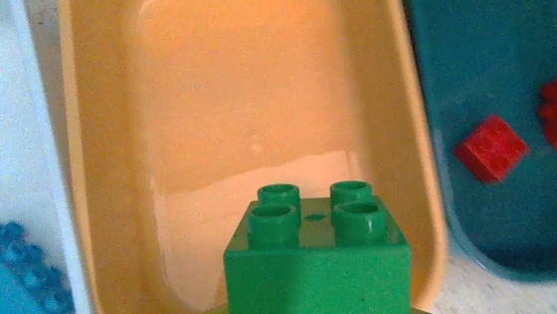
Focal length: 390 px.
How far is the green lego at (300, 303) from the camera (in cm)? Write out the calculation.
Physical size ≈ 2.7 cm
Edge pixels: (229, 303), (408, 303)
Size in pixels = 408 - 229 = 179 px
Distance = focal length · physical size / size in pixels = 390 · 2.7 / 179 = 5.9 cm
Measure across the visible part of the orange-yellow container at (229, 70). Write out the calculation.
Physical size ≈ 16.4 cm
Edge pixels: (71, 150), (420, 101)
Size in pixels = √((420 - 71)² + (150 - 101)²) = 352 px
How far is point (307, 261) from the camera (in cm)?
5.7
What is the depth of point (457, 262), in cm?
25.6
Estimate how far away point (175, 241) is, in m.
0.23
